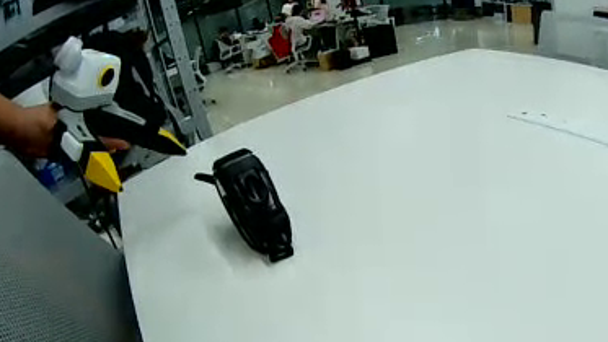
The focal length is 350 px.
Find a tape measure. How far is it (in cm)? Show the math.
Pixel: (253, 201)
Edges: (219, 158), (293, 252)
Apparent size = sqrt((293 - 219)**2 + (252 - 158)**2) = 120 px
True size ~ 11.1 cm
Depth = focal length * true size / apparent size = 350 * 11.1 / 120 = 32.4 cm
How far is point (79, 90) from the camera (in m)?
0.275
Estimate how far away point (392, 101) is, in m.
0.639
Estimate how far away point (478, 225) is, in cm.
29.9
